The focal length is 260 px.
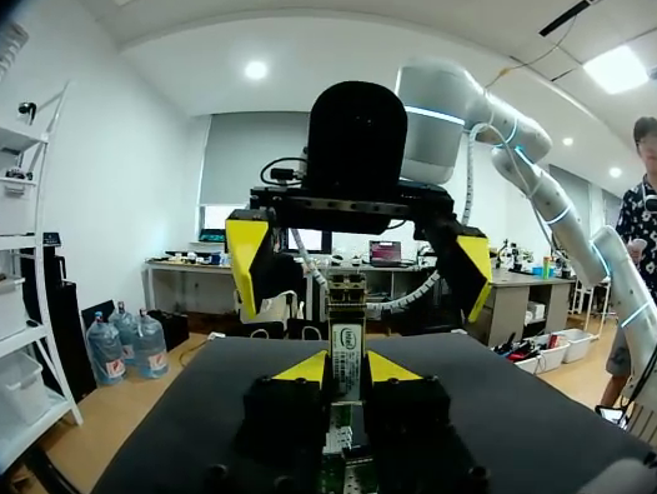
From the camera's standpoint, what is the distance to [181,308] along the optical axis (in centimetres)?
298.7

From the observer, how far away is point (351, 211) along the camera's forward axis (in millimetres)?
174

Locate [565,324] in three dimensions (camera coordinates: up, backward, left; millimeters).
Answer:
(-742, -1691, -2285)

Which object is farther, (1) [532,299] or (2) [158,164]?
(2) [158,164]

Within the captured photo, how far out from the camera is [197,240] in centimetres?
310.6

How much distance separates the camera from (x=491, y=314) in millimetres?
1645

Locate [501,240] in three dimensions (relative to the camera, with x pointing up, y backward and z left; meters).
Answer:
(0.104, -3.104, -2.406)

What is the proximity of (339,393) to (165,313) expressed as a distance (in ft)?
8.97

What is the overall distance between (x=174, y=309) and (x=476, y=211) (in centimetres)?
412.1

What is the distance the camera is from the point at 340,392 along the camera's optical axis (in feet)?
0.32

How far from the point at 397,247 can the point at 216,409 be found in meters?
2.71

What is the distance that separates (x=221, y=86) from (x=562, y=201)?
2950 mm

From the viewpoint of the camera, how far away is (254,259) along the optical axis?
9.6cm

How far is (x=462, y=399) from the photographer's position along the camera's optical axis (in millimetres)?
341

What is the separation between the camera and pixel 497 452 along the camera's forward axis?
0.20m

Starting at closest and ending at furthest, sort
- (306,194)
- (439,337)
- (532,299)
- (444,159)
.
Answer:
(306,194)
(444,159)
(439,337)
(532,299)

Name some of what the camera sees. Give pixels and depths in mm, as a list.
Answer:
- optical module (344, 347): 97 mm

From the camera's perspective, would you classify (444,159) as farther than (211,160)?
No
